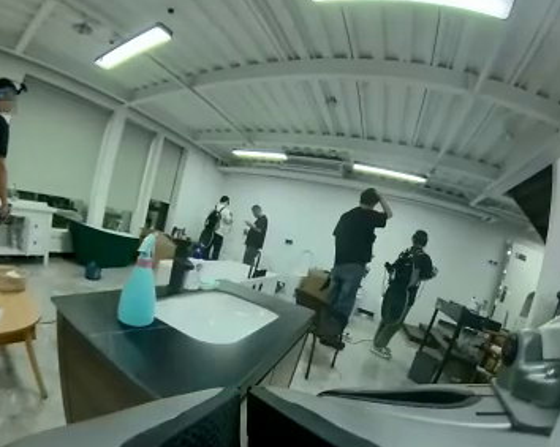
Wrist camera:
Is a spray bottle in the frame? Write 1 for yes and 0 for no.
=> 1
